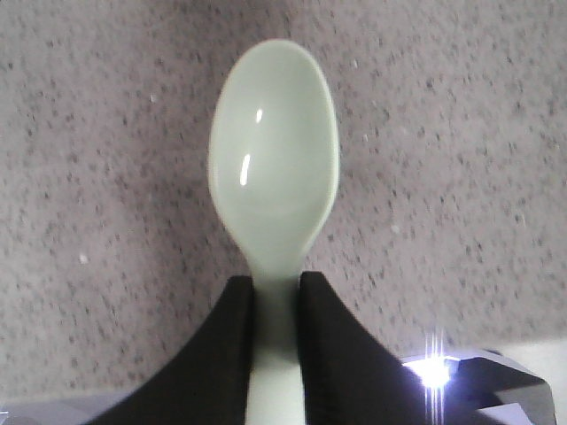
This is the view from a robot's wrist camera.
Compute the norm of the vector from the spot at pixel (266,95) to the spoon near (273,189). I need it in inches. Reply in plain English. The spot at pixel (266,95) and the spoon near (273,189) are 1.3 inches apart.
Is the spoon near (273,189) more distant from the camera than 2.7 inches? yes
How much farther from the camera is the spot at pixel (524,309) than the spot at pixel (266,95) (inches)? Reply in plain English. Measured from the camera, the spot at pixel (524,309) sits behind the spot at pixel (266,95) by 2.8 inches.
